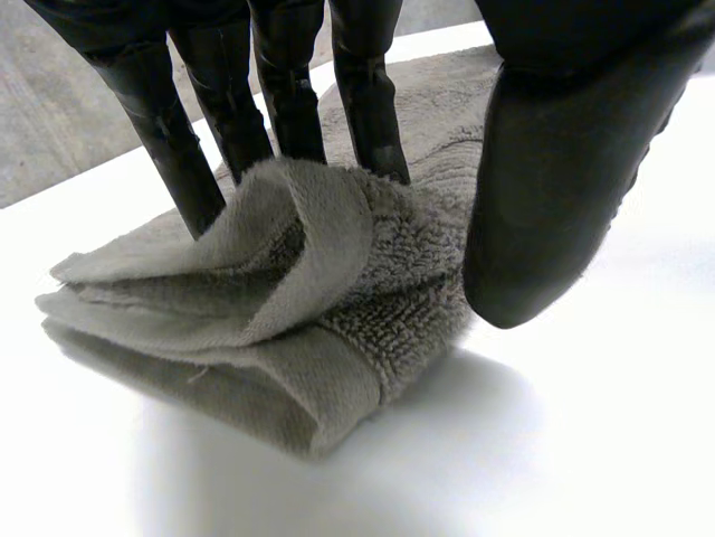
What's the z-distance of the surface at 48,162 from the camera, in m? It's about 0.562 m away.
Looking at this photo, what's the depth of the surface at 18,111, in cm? It's roughly 53.1 cm from the lens.
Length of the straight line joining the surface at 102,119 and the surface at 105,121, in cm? Straight line: 0.5 cm.
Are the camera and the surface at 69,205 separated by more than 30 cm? yes
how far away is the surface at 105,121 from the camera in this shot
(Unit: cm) Maybe 60.0 cm.
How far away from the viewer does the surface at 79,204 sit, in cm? The camera is 47.6 cm from the surface at 79,204.
